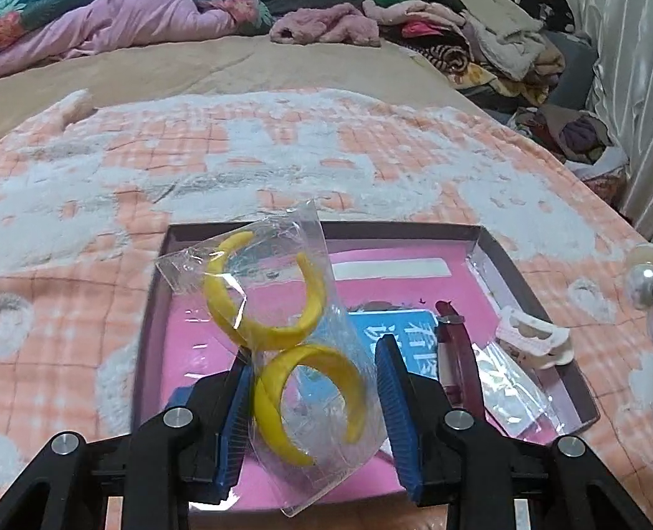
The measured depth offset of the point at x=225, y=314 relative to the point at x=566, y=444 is 4.1cm.
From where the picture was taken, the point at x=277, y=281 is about 11.2cm away.
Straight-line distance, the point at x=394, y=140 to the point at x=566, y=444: 60.3cm.
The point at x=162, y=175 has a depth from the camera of 42.7cm.
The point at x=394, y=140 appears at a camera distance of 61.2cm.
